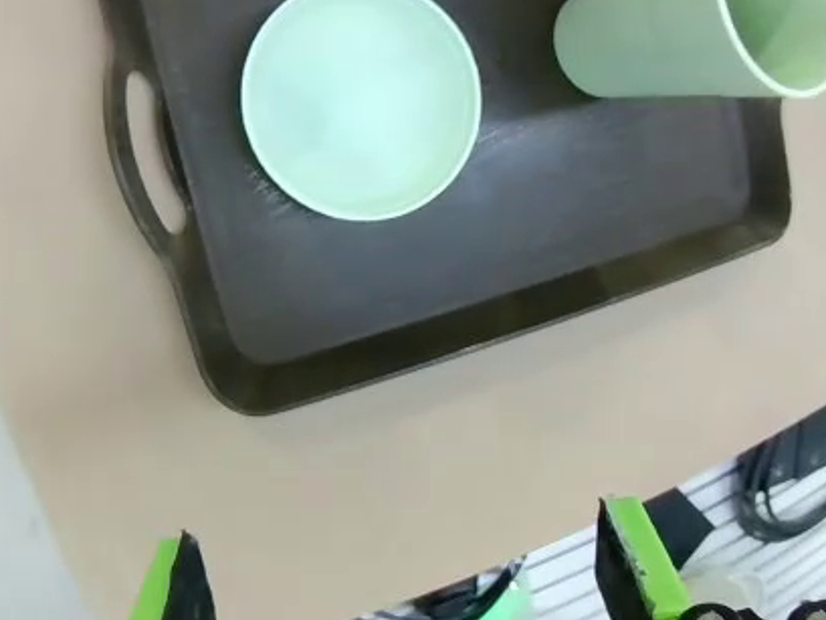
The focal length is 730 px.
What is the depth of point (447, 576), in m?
0.441
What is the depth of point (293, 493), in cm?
40.9
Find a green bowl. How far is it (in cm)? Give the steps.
Pixel: (358, 89)
Opposite edges: (241, 98), (479, 98)
Size in pixels = 479 - 241 = 238 px
Actual size ≈ 11.8 cm
Depth = focal length * actual size / size in pixels = 730 * 11.8 / 238 = 36.2 cm
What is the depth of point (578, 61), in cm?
39.0
